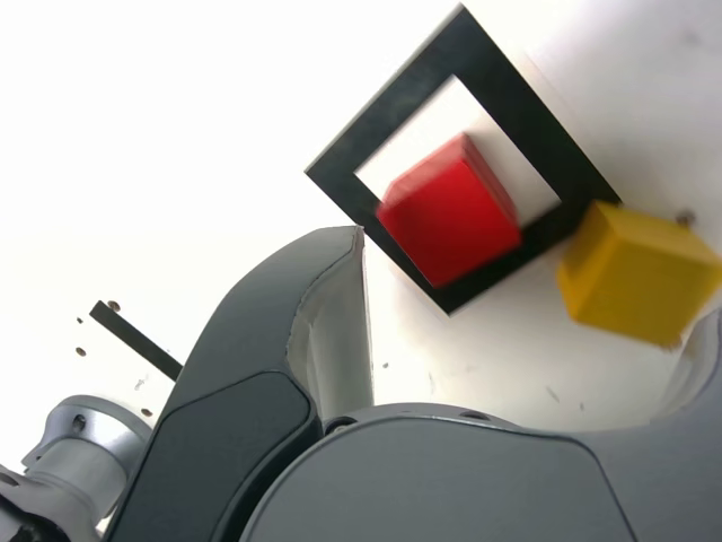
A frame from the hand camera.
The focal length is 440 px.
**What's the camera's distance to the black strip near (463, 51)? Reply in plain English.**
Roughly 17.4 cm.

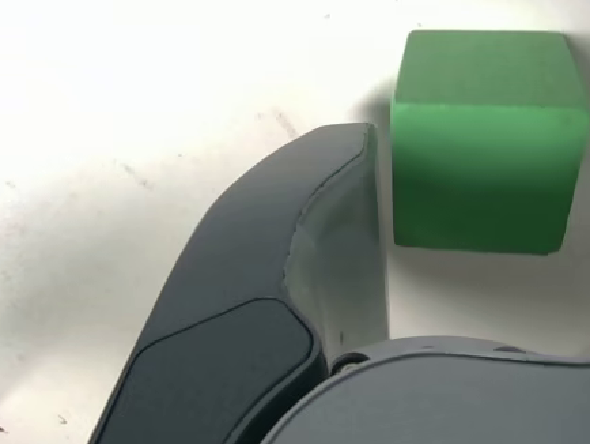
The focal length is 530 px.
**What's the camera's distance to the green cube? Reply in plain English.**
Roughly 10.4 cm.

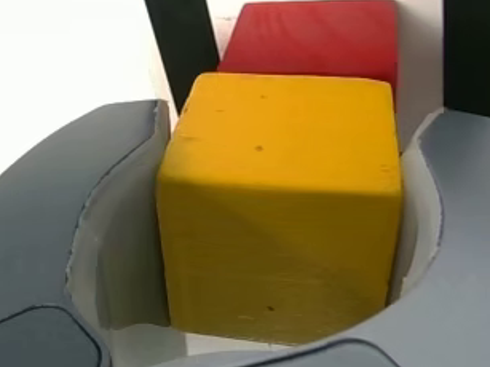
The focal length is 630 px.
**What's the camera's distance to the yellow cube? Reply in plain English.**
Roughly 9.9 cm.

